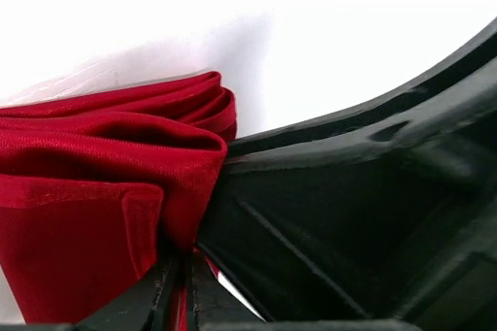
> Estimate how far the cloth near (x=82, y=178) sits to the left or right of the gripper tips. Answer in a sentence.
Compared with the fingertips, the cloth near (x=82, y=178) sits off to the side by 2.8 cm to the left.
